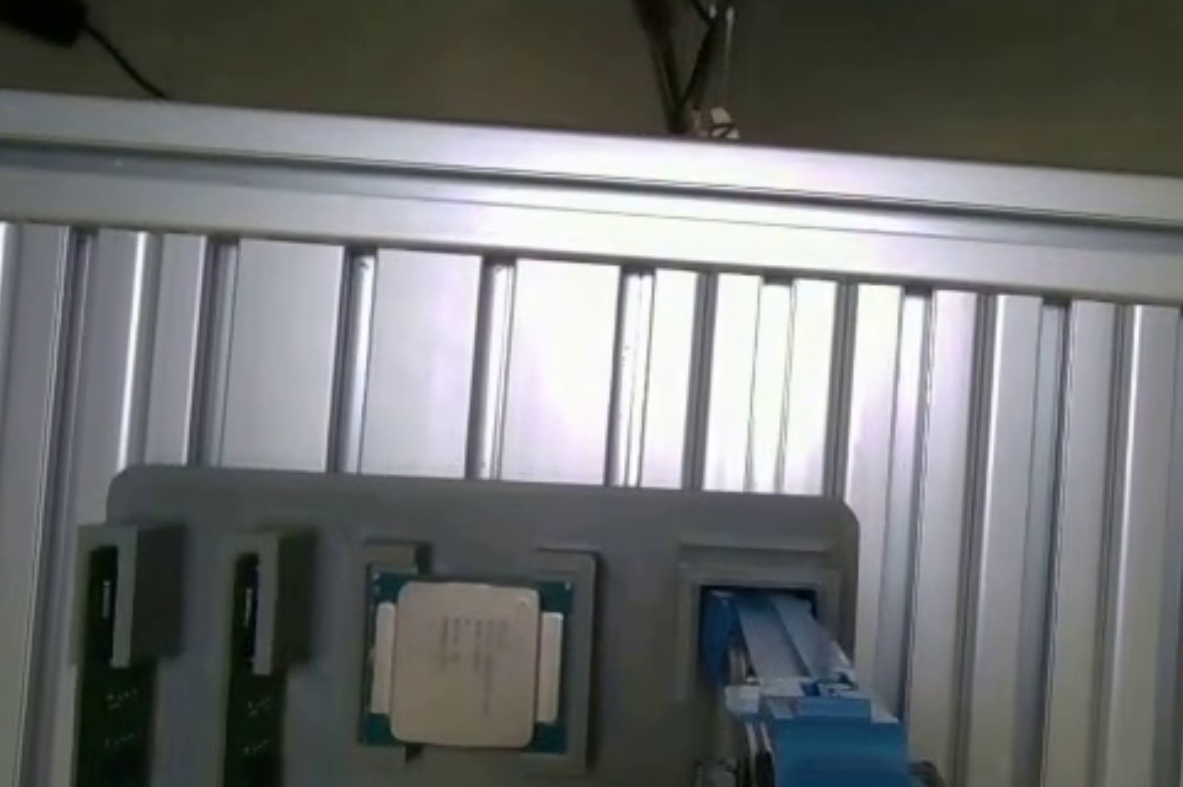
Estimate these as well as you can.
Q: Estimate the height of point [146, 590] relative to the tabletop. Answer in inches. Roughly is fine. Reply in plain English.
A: Its height is 1in.
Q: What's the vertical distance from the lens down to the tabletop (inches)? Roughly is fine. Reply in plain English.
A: The camera is at 11in.
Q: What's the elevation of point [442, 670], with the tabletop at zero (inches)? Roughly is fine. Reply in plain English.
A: It's 1in up.
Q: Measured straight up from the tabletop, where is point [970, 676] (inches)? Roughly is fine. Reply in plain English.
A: Its height is 0in.
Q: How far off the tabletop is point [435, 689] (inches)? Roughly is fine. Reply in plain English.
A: Its height is 1in.
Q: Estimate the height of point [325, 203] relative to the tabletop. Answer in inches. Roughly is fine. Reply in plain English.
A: It's 0in up.
